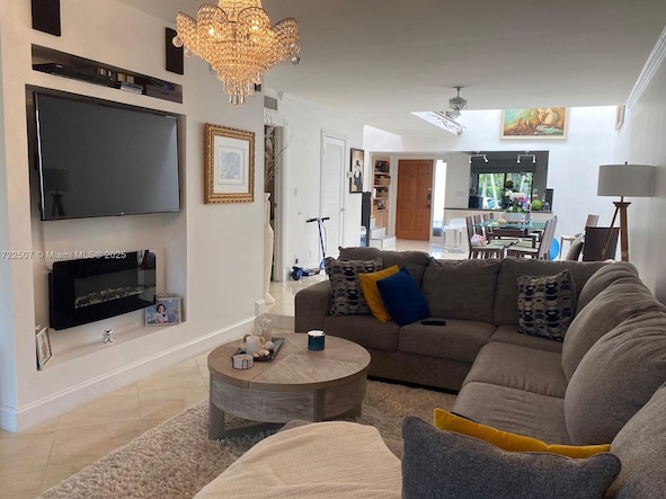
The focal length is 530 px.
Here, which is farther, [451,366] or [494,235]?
[494,235]

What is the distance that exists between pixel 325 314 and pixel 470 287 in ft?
3.58

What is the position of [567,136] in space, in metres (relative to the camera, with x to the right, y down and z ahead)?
(4.61, -2.22, 10.28)

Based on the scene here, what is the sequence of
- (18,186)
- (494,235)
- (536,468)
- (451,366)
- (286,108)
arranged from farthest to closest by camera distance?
(494,235) > (286,108) > (451,366) > (18,186) > (536,468)

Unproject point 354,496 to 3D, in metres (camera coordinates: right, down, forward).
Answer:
(0.06, 0.70, 1.47)

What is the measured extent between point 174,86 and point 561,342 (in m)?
3.22

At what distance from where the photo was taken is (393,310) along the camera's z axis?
12.1 ft

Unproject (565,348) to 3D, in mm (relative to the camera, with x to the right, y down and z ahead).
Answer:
(1246, 532, 2790)

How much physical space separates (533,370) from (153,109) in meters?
2.97

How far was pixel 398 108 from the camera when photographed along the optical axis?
7.56m

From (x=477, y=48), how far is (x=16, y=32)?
3220 millimetres

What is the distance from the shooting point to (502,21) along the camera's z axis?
3.58 m

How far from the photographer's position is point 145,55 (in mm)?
3616

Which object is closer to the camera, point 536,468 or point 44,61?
point 536,468

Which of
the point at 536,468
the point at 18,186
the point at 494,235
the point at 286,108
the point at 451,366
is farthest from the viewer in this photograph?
the point at 494,235

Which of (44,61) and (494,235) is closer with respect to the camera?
(44,61)

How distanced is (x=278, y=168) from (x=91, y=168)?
144 inches

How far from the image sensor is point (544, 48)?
425cm

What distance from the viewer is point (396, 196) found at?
44.8ft

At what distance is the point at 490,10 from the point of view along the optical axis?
336cm

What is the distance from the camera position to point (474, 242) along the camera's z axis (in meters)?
7.66

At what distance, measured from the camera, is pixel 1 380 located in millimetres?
2958

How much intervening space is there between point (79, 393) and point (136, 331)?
2.18 feet
